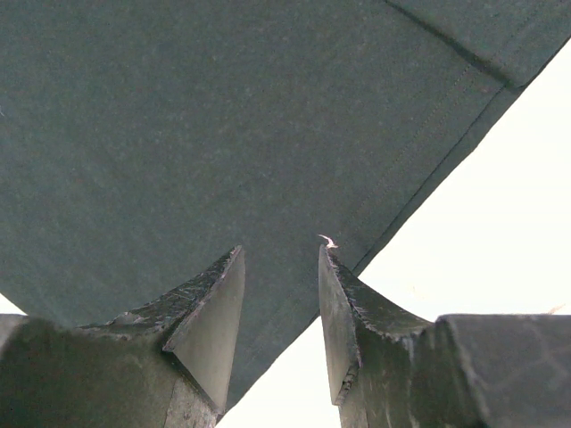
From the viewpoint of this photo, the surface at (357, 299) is 3.5 inches away.
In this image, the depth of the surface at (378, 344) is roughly 1.7 inches.
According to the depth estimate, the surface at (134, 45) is 8.5 inches from the camera.
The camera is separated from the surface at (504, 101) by 7.6 inches.
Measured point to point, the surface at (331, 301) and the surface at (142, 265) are 7.7 inches apart.
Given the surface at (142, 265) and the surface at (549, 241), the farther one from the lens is the surface at (142, 265).
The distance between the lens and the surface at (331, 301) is 4.0 inches.
